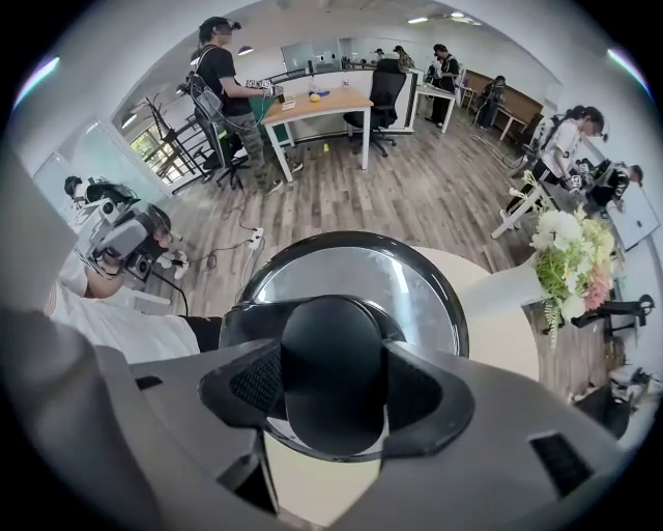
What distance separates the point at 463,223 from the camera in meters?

around 1.3 m

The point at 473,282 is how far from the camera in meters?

around 0.4 m

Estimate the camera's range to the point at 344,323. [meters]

around 0.1 m

